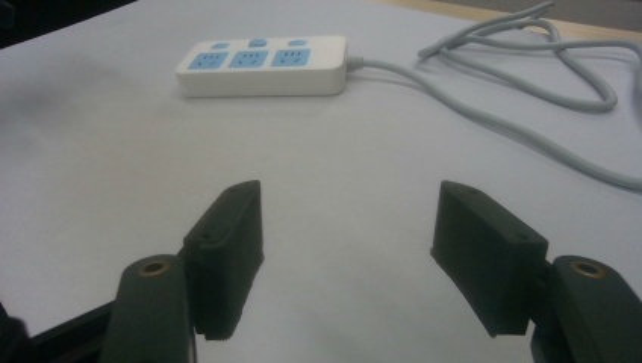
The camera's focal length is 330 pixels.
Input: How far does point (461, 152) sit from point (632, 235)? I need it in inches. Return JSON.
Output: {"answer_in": 4.3}
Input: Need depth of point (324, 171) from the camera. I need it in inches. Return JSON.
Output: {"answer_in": 9.8}
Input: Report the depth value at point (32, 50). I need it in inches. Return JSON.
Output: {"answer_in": 18.1}
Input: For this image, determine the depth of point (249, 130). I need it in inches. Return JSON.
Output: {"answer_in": 11.5}
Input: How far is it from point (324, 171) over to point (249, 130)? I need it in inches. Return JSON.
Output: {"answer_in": 3.4}
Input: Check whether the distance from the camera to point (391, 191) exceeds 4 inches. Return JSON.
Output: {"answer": true}
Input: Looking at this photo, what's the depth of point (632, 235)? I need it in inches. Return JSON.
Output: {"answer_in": 7.6}
